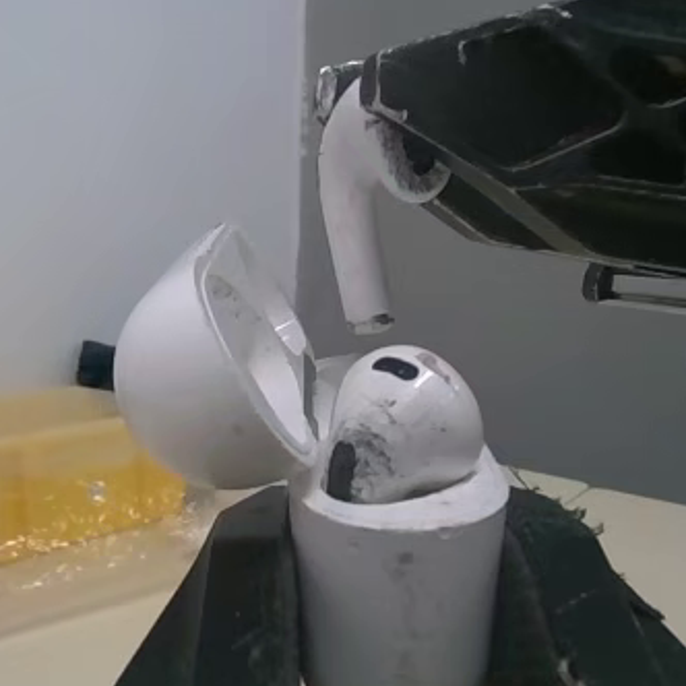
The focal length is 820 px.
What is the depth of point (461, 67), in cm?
7.0
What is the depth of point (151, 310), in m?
0.072
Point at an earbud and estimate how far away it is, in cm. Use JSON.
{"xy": [408, 428], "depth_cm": 7.1}
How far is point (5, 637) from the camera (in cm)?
39.7
